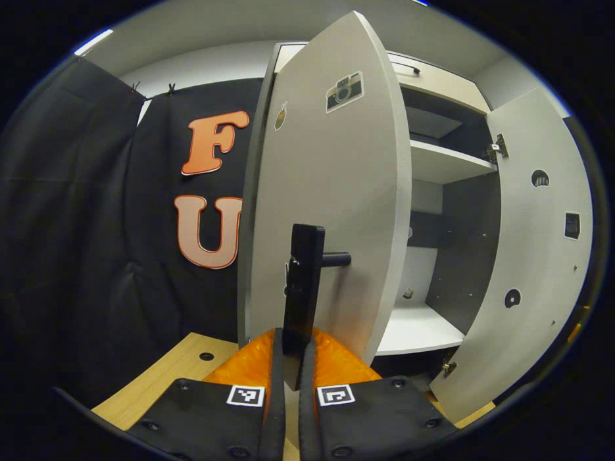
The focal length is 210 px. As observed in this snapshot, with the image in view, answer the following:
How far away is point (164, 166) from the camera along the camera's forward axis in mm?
646

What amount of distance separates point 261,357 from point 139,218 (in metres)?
0.898

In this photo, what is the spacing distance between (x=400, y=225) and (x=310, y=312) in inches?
2.84

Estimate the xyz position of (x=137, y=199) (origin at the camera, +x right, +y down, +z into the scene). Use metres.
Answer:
(-0.706, -0.150, 0.657)

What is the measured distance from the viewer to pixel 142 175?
0.651m

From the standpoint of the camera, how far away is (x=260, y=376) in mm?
73

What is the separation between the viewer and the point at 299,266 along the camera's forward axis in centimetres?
11.3

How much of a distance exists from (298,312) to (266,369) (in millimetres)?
42

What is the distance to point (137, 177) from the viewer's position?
0.646 m

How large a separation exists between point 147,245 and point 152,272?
0.428 ft

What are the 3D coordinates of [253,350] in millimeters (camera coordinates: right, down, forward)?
(-28, 76, 97)

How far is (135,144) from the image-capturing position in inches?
24.70

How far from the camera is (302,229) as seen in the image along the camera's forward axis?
113mm

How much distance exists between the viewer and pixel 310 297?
0.349ft

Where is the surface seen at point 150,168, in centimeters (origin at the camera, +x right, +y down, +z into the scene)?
(-64.0, -29.8, 65.2)

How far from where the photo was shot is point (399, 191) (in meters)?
0.103
